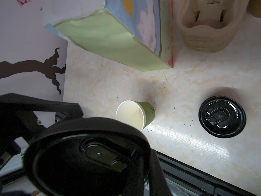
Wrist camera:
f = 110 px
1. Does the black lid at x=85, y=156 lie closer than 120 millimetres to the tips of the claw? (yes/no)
Yes
